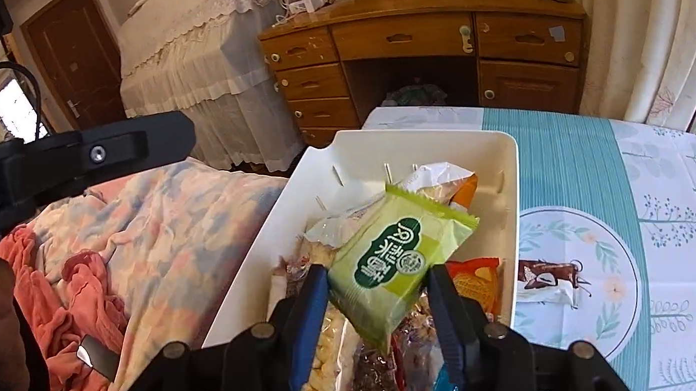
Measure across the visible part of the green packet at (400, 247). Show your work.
Physical size ≈ 6.1 cm
Opposite edges: (349, 319), (434, 201)
Size in the image = √((434 − 349)² + (319 − 201)²) = 145 px
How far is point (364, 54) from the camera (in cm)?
98.8
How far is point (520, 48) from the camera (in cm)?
76.7
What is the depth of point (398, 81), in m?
1.417
